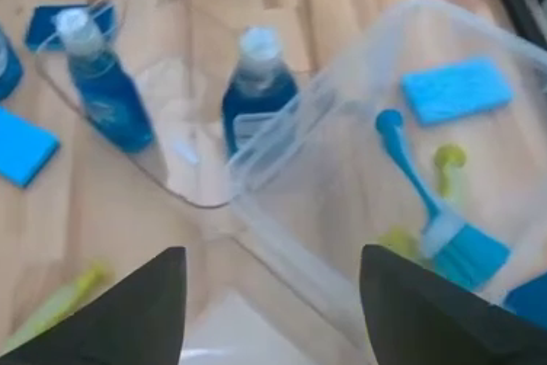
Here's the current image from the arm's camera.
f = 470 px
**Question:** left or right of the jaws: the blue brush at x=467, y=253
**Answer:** Right

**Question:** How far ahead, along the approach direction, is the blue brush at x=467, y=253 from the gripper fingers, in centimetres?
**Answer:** About 15.4 centimetres

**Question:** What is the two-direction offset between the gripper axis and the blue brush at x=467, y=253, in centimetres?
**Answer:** Right by 13.0 centimetres, then down by 8.1 centimetres

